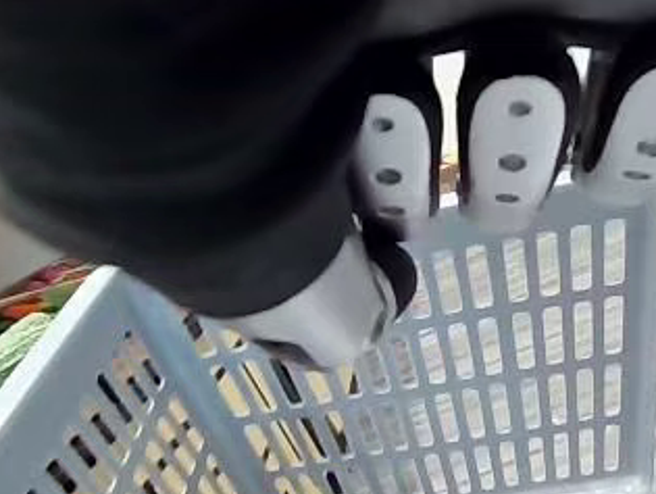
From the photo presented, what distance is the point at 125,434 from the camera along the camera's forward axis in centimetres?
27.5

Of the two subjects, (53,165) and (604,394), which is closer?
(53,165)

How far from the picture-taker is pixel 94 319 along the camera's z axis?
0.901 ft

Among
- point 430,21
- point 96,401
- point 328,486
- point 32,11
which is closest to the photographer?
point 32,11

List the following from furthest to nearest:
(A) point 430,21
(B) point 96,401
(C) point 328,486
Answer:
(C) point 328,486 → (B) point 96,401 → (A) point 430,21

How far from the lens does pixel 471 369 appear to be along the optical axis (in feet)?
1.097

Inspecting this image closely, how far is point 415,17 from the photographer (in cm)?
7.2

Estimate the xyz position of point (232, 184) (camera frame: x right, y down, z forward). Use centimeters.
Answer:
(-0.9, -0.6, 6.3)

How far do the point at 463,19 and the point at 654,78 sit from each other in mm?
23

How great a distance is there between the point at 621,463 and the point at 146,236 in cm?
34.2

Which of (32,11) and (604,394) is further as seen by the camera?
(604,394)

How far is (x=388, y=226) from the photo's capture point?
10.1cm

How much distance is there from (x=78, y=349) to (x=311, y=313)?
0.666ft

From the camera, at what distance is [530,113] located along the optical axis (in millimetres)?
76

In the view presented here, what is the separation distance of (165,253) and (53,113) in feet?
0.060

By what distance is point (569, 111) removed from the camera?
7.5 centimetres

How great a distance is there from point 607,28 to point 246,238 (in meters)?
0.048

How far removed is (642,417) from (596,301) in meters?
0.073

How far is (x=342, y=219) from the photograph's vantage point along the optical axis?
76 mm

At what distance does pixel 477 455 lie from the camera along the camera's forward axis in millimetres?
360

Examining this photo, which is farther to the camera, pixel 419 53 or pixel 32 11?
pixel 419 53

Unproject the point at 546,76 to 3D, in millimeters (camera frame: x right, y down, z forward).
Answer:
(25, -20, 71)

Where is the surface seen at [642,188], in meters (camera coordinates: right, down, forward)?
(0.047, -0.009, 0.089)
